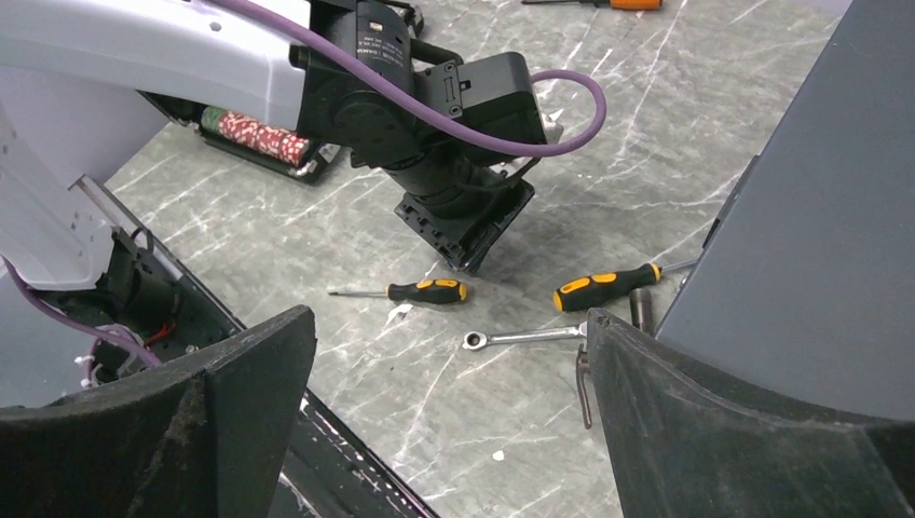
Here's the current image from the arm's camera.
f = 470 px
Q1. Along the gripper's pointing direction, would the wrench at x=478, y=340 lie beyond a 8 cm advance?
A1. Yes.

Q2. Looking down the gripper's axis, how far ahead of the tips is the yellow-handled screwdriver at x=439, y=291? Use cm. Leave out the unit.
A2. 19.7

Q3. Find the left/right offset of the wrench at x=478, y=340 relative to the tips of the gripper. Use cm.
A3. right: 1.8

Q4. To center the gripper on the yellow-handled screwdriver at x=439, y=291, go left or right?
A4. left

